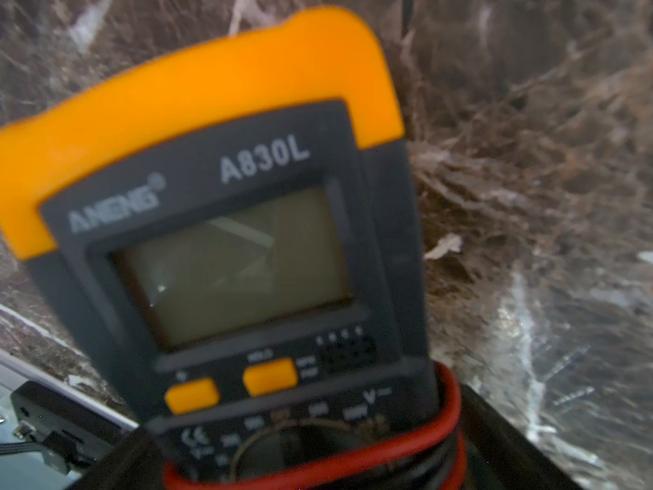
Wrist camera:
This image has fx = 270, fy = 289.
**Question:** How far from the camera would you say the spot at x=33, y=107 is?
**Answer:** The spot at x=33, y=107 sits 89 millimetres from the camera.

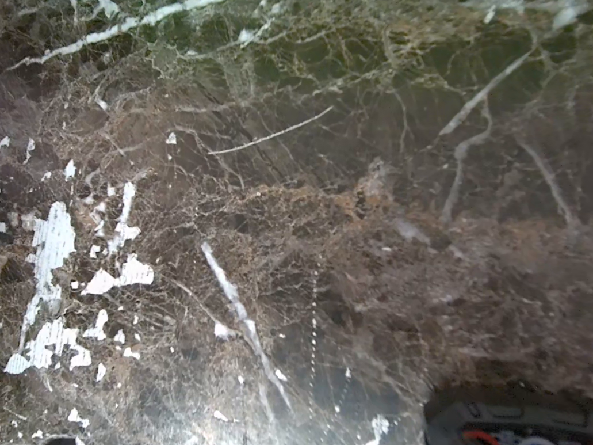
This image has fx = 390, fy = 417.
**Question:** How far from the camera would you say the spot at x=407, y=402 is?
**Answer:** The spot at x=407, y=402 sits 166 millimetres from the camera.

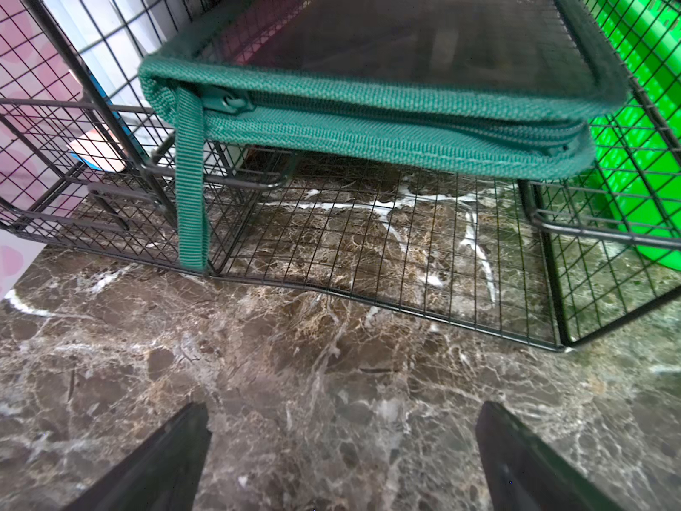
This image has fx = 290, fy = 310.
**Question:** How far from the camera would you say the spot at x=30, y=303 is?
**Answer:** The spot at x=30, y=303 sits 196 millimetres from the camera.

